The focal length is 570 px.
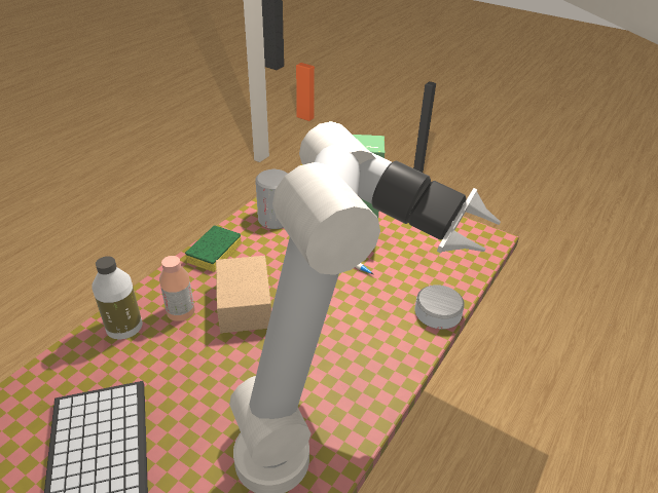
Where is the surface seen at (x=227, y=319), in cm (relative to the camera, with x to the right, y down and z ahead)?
(-17.3, 12.5, 97.1)

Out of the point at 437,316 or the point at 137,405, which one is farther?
the point at 437,316

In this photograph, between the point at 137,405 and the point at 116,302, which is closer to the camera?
the point at 137,405

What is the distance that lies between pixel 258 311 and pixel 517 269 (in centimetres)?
148.9

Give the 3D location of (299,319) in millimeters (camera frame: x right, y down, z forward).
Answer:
(-31, 79, 610)

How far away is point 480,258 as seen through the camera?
1.164 metres

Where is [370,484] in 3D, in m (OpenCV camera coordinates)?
(0.110, 0.631, 1.508)

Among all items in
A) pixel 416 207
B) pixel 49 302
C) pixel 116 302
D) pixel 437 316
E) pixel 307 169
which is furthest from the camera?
pixel 49 302

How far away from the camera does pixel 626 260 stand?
2254mm

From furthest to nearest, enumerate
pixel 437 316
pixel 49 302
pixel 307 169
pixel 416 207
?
pixel 49 302, pixel 437 316, pixel 416 207, pixel 307 169

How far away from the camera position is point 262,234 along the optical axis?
47.56 inches

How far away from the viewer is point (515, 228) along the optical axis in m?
2.400

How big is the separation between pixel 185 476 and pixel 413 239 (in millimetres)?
655

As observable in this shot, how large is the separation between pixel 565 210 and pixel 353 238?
7.287 feet

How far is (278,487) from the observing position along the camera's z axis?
75.3 cm

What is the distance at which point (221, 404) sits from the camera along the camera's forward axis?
2.880ft

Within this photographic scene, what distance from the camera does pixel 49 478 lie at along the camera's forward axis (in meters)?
0.765

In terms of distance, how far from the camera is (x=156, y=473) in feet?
2.583

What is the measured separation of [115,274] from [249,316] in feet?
0.747

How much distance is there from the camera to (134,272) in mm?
2130

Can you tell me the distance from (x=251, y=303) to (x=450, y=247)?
39.2 centimetres

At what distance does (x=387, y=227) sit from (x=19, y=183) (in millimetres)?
2047
